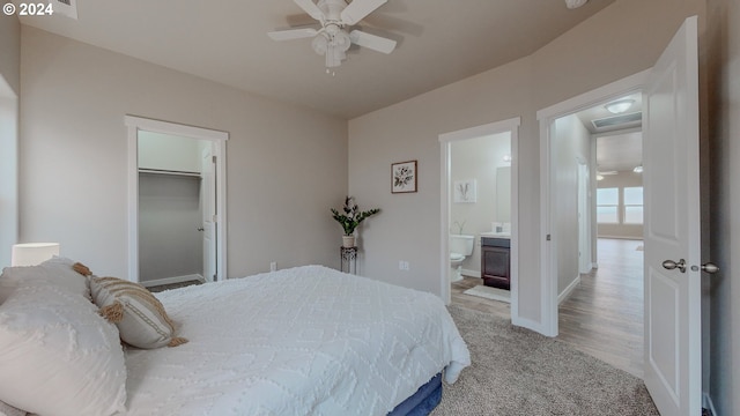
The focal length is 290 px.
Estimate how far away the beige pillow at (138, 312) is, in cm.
119.3
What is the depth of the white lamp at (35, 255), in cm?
181.4
